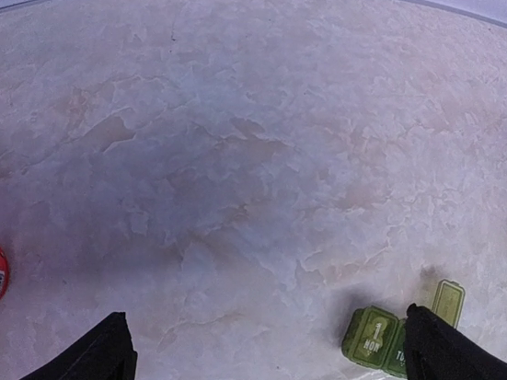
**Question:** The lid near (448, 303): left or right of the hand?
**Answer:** Right

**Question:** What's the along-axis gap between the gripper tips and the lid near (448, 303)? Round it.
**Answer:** 8 cm

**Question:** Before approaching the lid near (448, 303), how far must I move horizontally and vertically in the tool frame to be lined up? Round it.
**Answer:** Right 14 cm; down 10 cm

